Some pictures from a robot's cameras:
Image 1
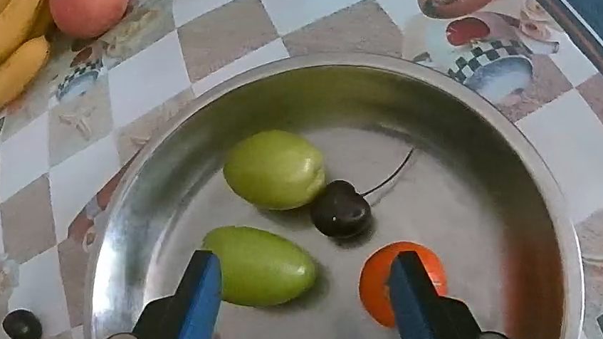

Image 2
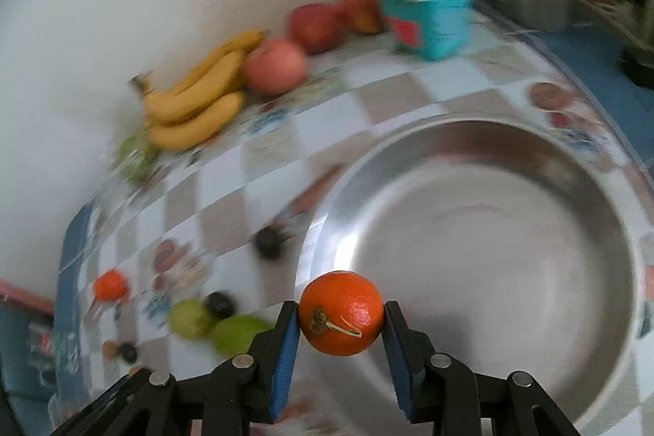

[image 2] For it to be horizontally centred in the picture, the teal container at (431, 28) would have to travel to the left.
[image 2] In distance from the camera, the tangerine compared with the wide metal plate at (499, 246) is closer.
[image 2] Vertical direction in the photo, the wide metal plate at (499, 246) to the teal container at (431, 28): up.
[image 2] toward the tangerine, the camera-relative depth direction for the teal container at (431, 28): closer
